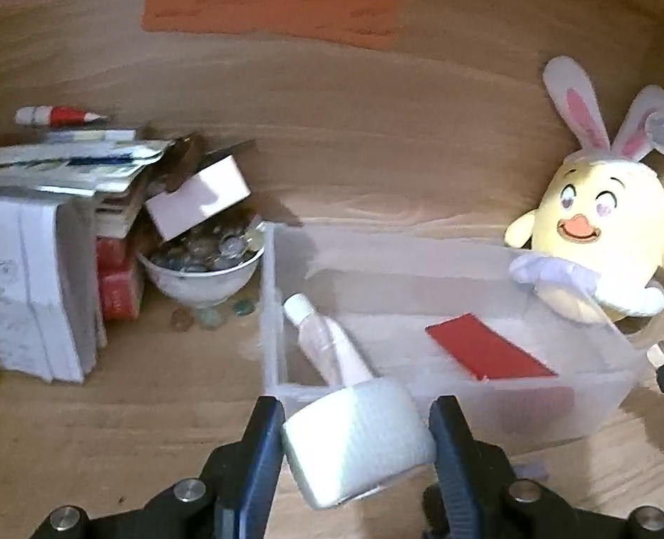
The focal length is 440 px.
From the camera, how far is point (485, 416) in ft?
0.75

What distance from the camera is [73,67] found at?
0.28 metres

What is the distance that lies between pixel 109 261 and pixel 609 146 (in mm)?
475

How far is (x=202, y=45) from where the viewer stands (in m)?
0.31

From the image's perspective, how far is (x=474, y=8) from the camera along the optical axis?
1.086 feet

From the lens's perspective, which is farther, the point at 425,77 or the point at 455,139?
the point at 455,139

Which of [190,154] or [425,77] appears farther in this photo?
[425,77]

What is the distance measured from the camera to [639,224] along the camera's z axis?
32.7cm

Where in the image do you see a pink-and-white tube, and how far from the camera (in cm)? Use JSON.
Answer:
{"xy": [330, 344], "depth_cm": 30.7}

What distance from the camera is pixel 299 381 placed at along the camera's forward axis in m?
0.29

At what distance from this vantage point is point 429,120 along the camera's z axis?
38.7cm

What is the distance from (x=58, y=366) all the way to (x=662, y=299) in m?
0.51

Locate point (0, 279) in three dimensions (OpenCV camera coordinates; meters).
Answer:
(-0.202, 0.002, 0.206)

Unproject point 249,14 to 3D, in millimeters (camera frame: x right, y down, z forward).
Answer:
(-69, -206, 302)

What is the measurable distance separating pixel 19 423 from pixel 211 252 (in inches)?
7.32

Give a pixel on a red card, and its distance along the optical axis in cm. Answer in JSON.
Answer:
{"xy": [490, 352], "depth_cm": 32.5}

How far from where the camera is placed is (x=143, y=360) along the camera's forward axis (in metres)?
0.29

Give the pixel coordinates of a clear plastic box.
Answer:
(585, 409)

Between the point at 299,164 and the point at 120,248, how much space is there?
0.583 ft
